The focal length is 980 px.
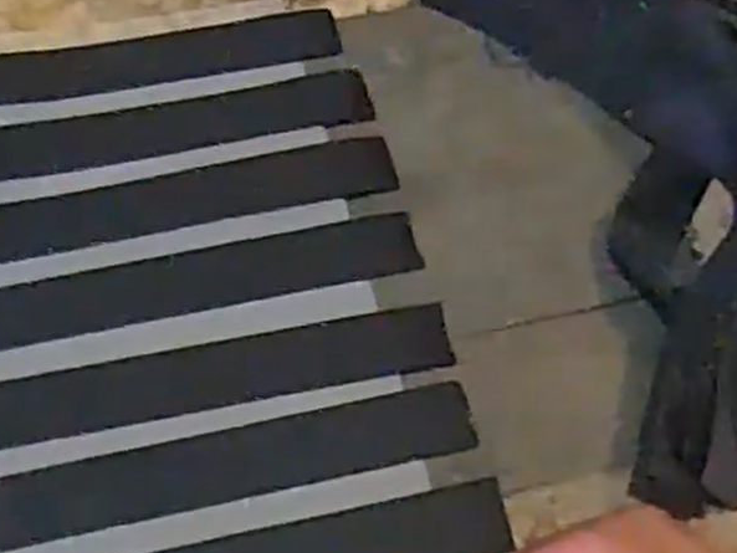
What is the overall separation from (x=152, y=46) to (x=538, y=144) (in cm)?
17.0

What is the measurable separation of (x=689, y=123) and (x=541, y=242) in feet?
0.275

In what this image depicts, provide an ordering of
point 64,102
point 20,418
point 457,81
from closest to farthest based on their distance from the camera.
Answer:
point 20,418, point 64,102, point 457,81

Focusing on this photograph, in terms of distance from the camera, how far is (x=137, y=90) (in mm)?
400

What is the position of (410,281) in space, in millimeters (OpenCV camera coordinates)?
(15, 2, 393)

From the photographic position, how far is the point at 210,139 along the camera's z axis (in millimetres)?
397

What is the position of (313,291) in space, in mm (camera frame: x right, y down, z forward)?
(-22, 6, 387)

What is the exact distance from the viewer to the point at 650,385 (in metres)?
0.389

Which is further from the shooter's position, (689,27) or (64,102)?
(689,27)

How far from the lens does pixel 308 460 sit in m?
0.359

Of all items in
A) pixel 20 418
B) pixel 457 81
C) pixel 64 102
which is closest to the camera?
pixel 20 418

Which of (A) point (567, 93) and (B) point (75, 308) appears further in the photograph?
(A) point (567, 93)

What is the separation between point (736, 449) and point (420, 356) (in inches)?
4.48

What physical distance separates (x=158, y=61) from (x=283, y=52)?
0.055m

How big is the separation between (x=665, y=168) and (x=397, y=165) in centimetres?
11.1

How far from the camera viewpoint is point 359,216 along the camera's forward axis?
400 mm

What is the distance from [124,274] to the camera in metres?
0.372

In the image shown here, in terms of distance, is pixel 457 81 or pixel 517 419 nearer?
pixel 517 419

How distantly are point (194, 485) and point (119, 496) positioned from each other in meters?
0.027

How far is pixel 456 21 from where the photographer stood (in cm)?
44.7

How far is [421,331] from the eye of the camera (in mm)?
386

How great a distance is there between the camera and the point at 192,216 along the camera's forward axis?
0.384 meters

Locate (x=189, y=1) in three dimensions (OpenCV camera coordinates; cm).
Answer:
(-8.0, -12.3, 42.8)
